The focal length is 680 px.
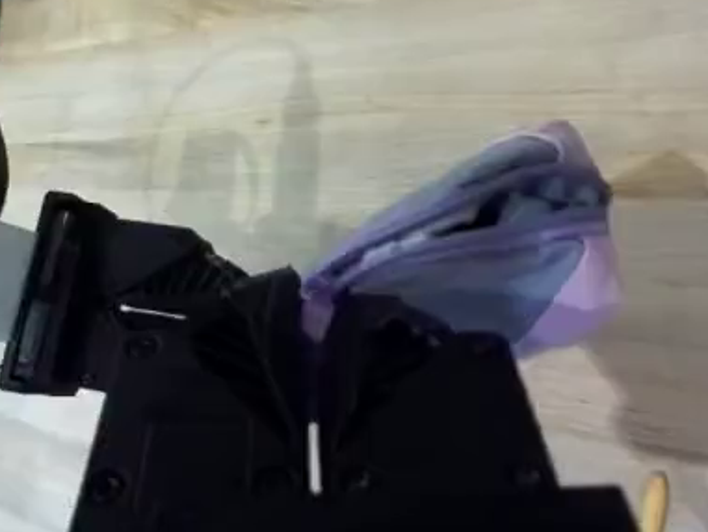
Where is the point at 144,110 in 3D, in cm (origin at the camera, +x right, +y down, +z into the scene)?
(-18.7, -13.8, 58.9)

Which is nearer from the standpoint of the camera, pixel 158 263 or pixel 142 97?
pixel 158 263

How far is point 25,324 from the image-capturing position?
0.340 metres

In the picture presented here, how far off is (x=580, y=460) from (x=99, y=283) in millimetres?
285

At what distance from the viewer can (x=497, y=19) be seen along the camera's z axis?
431 mm

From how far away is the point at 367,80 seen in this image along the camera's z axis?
18.78 inches

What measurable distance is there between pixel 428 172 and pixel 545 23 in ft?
0.375

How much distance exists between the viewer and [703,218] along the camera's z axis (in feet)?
1.215

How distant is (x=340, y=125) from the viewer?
0.486m

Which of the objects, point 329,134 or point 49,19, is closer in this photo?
point 329,134

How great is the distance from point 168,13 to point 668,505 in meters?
0.520

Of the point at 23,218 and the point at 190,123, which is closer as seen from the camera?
the point at 190,123

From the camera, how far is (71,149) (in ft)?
2.092

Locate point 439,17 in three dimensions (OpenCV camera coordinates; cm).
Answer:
(5.6, -16.6, 45.1)

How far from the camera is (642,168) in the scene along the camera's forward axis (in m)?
0.386

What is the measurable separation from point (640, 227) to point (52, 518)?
561 mm

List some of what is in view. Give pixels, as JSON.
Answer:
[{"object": "bag", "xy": [506, 248]}]

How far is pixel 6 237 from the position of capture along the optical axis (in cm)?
32.7
